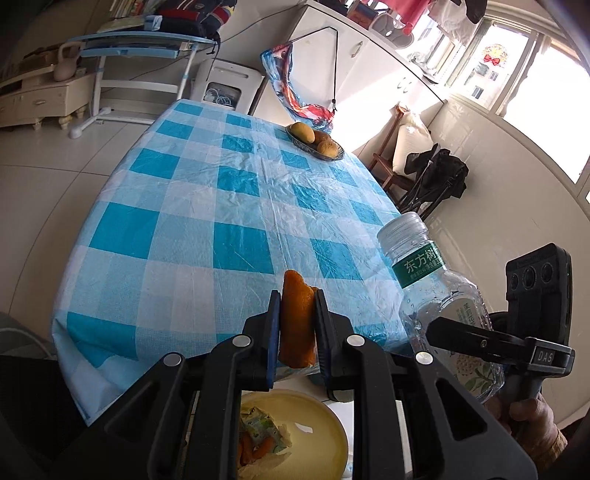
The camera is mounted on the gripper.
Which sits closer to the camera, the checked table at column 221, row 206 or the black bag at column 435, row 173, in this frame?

checked table

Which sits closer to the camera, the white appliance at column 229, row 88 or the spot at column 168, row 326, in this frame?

spot at column 168, row 326

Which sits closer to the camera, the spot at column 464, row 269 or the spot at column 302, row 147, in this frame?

spot at column 302, row 147

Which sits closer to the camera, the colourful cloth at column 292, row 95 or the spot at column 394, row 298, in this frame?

spot at column 394, row 298

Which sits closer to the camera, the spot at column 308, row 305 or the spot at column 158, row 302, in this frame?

spot at column 308, row 305

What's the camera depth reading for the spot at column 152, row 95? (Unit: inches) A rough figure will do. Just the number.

41

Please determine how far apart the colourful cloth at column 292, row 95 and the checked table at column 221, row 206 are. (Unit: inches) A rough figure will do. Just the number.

43

